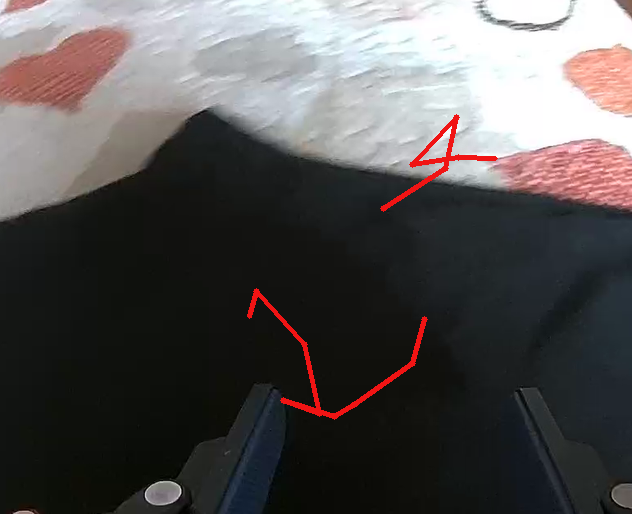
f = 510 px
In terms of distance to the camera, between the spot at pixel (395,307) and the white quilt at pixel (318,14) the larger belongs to the white quilt at pixel (318,14).
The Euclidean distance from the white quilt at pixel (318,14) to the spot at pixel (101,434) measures 0.273 meters.
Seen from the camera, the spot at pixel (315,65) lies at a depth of 0.260 meters.
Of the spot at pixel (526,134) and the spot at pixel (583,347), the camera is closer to the spot at pixel (583,347).
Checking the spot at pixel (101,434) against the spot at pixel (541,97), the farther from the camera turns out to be the spot at pixel (541,97).
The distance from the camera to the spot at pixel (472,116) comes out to 0.233 meters.
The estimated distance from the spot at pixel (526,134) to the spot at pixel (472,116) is 0.029 meters.
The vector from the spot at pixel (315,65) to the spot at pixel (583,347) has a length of 0.196 meters.
